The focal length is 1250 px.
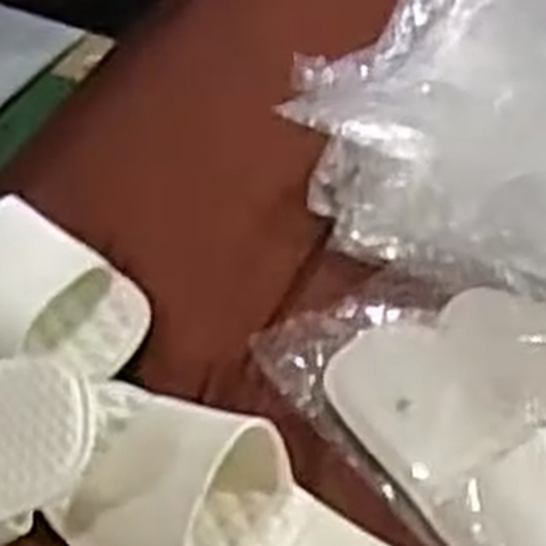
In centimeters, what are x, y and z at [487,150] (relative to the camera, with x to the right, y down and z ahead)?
(13.4, -7.7, 77.7)

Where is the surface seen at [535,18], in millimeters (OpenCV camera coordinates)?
(193, -186, 914)

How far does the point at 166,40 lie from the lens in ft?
3.22

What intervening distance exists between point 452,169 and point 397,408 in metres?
0.18

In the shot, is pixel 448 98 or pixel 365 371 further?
pixel 448 98

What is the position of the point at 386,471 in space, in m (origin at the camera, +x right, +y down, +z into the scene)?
(0.060, 0.106, 0.658)

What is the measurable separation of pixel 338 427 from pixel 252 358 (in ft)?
0.25

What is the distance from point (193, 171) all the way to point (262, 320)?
0.15 metres

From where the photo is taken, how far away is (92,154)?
0.87 m

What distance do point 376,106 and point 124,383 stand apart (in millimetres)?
243

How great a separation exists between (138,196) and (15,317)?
0.505ft

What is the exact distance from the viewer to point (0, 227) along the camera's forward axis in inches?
28.65

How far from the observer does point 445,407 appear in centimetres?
67.3

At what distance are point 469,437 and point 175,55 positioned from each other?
43.3 centimetres

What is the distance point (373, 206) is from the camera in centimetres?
78.3

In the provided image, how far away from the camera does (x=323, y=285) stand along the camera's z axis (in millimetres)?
765

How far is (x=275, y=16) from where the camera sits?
3.270 ft

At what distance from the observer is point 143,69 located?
3.118 feet

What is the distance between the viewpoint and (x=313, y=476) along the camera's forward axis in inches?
26.09
